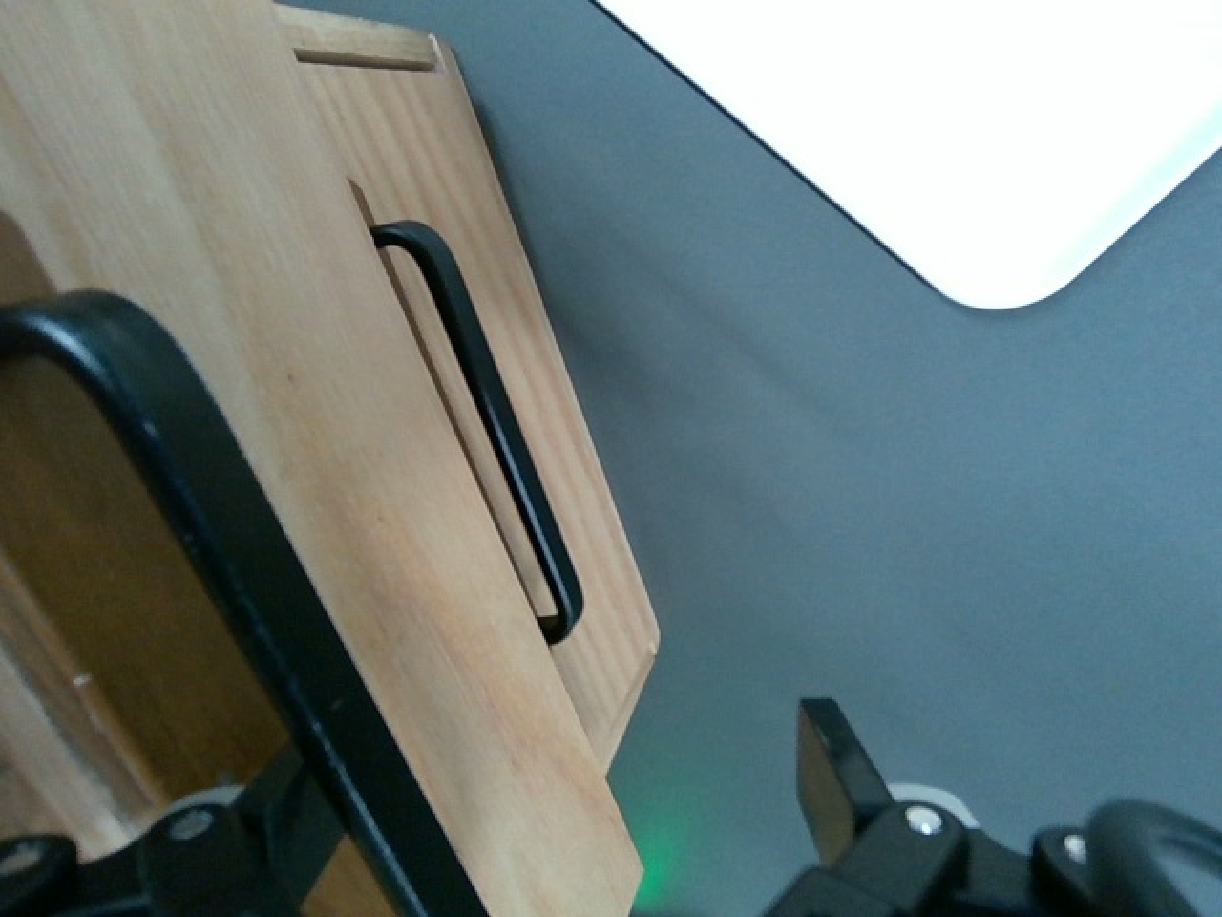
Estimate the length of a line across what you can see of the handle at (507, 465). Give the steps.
True size ~ 15.8 cm
Endpoints: (402, 221), (575, 623)
Size in the image = sqrt((575 - 402)**2 + (623 - 221)**2) = 438 px
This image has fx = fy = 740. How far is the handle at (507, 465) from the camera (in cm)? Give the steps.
Depth = focal length * true size / size in the image = 740 * 15.8 / 438 = 26.7 cm
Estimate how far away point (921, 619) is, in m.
0.38
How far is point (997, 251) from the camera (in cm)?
29.8
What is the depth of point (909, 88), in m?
0.28
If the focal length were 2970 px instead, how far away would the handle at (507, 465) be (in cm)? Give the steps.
Depth = focal length * true size / size in the image = 2970 * 15.8 / 438 = 107.1 cm
